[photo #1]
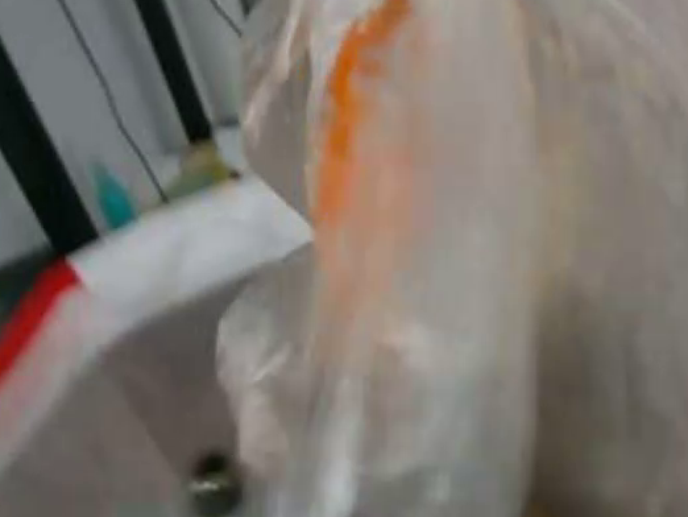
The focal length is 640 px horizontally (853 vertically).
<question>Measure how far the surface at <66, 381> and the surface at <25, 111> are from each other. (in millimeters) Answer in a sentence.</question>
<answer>The segment joining the surface at <66, 381> and the surface at <25, 111> has a length of 663 millimetres.</answer>
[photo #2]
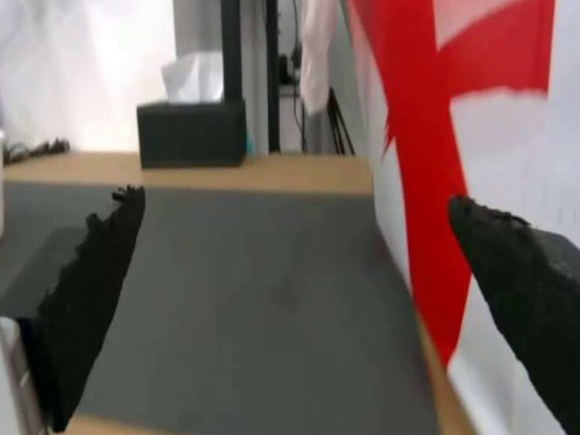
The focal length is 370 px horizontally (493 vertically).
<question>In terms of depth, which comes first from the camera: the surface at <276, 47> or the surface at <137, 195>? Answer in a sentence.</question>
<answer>Looking at the surface at <276, 47> and the surface at <137, 195>, what sits nearer the lens is the surface at <137, 195>.</answer>
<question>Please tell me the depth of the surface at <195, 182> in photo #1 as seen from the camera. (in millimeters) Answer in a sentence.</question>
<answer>Along the camera's viewing axis, the surface at <195, 182> in photo #1 is 1108 millimetres out.</answer>
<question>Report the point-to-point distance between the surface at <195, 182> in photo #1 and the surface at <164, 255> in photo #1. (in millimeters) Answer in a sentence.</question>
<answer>The Euclidean distance from the surface at <195, 182> in photo #1 to the surface at <164, 255> in photo #1 measures 881 millimetres.</answer>
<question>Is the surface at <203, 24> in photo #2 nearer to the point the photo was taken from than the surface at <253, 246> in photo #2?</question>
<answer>no</answer>
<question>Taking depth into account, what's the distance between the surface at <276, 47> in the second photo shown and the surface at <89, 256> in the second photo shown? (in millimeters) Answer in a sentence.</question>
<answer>As the crow flies, the surface at <276, 47> in the second photo shown to the surface at <89, 256> in the second photo shown is 1432 millimetres.</answer>
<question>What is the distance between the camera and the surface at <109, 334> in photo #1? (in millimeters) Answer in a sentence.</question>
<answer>From the lens, the surface at <109, 334> in photo #1 is about 232 millimetres away.</answer>
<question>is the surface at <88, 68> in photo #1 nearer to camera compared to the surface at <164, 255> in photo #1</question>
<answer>no</answer>
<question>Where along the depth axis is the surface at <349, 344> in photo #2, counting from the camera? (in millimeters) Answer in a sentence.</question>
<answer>From the lens, the surface at <349, 344> in photo #2 is about 269 millimetres away.</answer>
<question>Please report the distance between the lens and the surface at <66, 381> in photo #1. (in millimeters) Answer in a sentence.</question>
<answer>The camera is separated from the surface at <66, 381> in photo #1 by 223 millimetres.</answer>
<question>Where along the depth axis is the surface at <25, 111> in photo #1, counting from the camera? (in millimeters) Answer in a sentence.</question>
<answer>The photo places the surface at <25, 111> in photo #1 at a depth of 803 millimetres.</answer>
